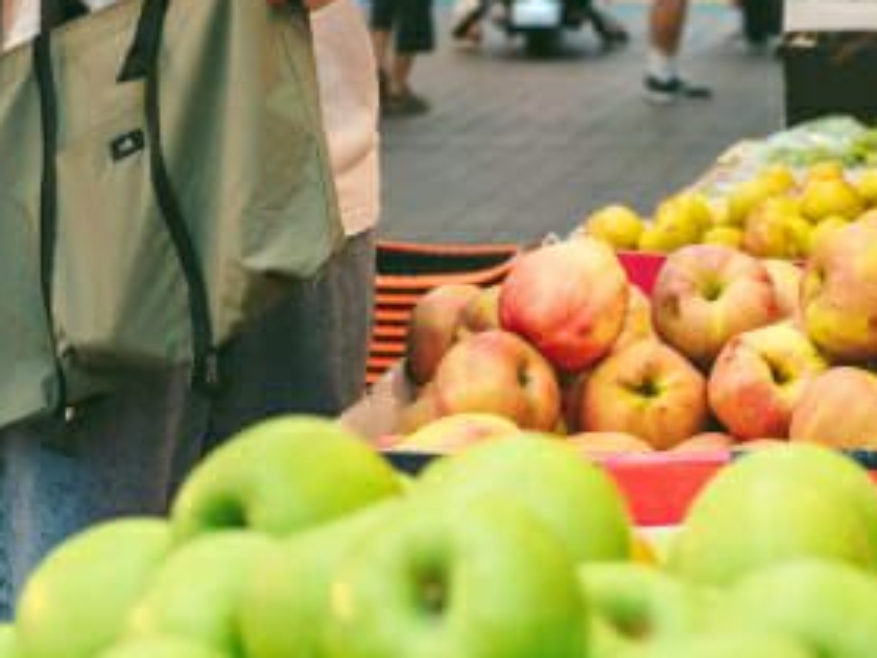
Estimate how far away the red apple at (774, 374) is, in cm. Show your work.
Endpoints: (794, 323), (727, 433)
Actual span ~ 16.2 cm
Span in pixels = sqrt((794 - 727)**2 + (433 - 323)**2) = 129 px
Focal length ~ 2700 px
Depth = focal length * actual span / span in pixels = 2700 * 16.2 / 129 = 339.1 cm
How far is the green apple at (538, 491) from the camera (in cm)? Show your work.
Endpoints: (432, 463), (630, 555)
Actual span ~ 15.4 cm
Span in pixels = sqrt((630 - 432)**2 + (555 - 463)**2) = 218 px
Depth = focal length * actual span / span in pixels = 2700 * 15.4 / 218 = 190.7 cm
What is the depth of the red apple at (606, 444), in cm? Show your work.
Endpoints: (572, 444), (646, 442)
Actual span ~ 8.8 cm
Span in pixels = sqrt((646 - 572)**2 + (444 - 442)**2) = 74 px
Depth = focal length * actual span / span in pixels = 2700 * 8.8 / 74 = 321.1 cm
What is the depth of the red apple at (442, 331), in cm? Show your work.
Endpoints: (476, 284), (407, 378)
Actual span ~ 15.6 cm
Span in pixels = sqrt((476 - 407)**2 + (378 - 284)**2) = 117 px
Depth = focal length * actual span / span in pixels = 2700 * 15.6 / 117 = 360.0 cm
